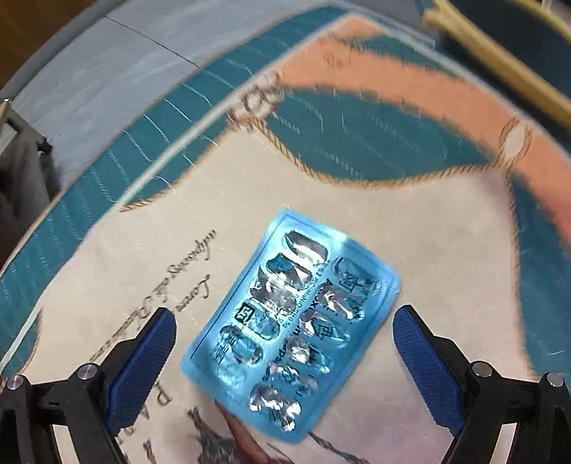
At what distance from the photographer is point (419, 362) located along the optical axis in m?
0.085

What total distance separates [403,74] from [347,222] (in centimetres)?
12.0

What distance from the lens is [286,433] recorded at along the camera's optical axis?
10.8cm

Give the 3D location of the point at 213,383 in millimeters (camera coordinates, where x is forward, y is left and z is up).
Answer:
(117, 33, -69)

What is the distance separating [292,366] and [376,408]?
4.5 centimetres

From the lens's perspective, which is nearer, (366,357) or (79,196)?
(366,357)

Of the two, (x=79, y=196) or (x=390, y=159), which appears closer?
(x=390, y=159)

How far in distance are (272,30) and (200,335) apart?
23.4 cm

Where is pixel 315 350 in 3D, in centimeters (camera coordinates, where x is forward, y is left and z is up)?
(11.8, -1.3, -5.1)

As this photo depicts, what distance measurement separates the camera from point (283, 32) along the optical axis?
0.653 ft

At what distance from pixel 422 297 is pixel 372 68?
154mm

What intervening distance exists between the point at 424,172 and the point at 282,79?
111 mm

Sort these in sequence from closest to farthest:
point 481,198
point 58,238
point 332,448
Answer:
1. point 332,448
2. point 481,198
3. point 58,238

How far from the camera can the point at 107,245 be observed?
6.21 inches

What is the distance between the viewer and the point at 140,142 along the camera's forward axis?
0.180 m

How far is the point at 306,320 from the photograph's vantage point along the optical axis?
0.399 ft

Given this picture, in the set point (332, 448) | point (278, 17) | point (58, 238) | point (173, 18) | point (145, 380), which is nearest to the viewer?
point (145, 380)

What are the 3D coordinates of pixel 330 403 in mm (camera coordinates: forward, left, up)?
(114, -21, -78)

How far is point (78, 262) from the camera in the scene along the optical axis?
156mm

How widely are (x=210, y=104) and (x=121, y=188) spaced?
8.2 centimetres

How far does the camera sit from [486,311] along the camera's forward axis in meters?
0.116

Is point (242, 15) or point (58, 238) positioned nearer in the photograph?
point (58, 238)

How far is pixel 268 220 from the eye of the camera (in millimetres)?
150
